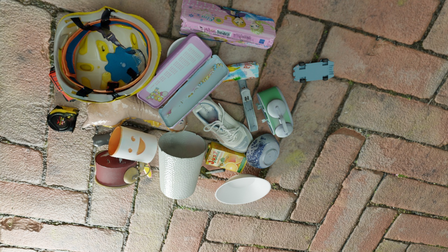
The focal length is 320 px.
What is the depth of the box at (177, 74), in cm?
79.2
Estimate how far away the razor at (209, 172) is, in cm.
96.2
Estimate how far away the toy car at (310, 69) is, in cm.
87.3
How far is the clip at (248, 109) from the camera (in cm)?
88.9
